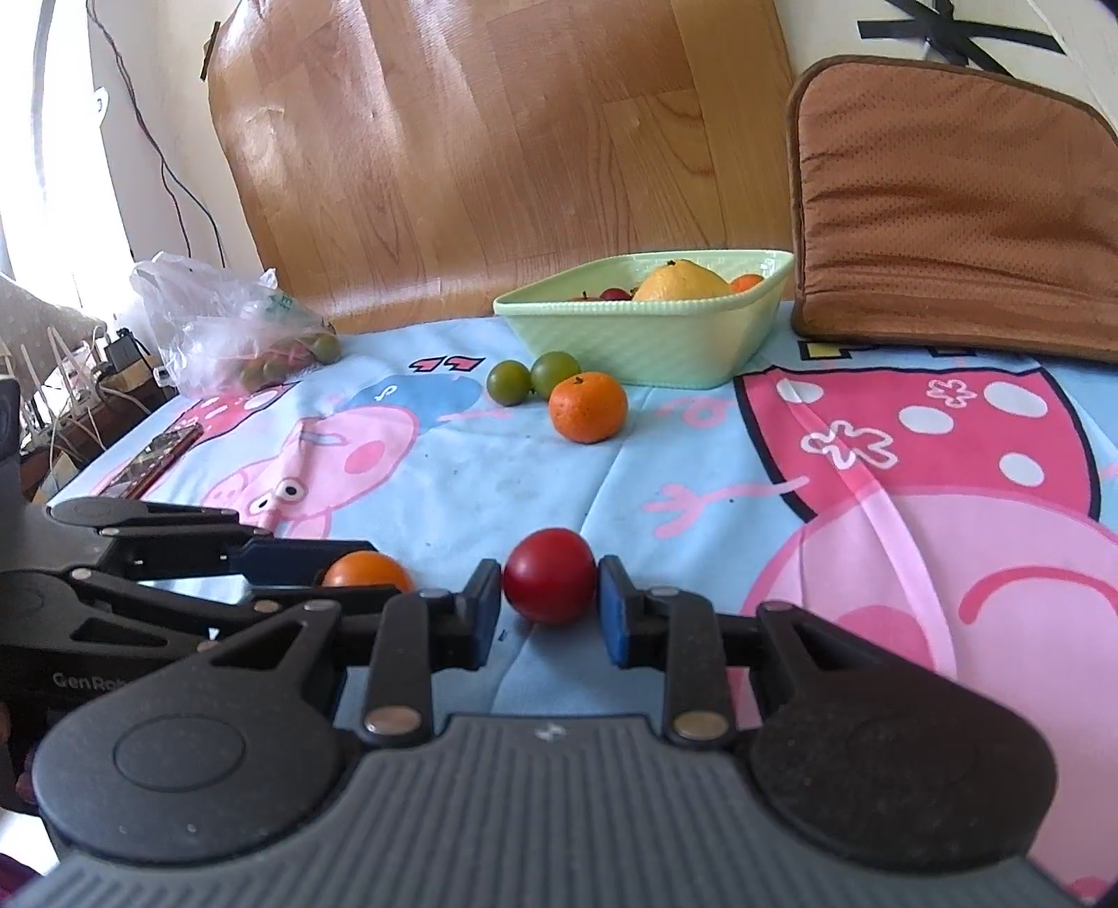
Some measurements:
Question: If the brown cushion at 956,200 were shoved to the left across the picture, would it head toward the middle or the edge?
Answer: The middle.

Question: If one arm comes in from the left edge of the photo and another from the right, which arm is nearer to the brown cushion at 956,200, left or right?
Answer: Right.

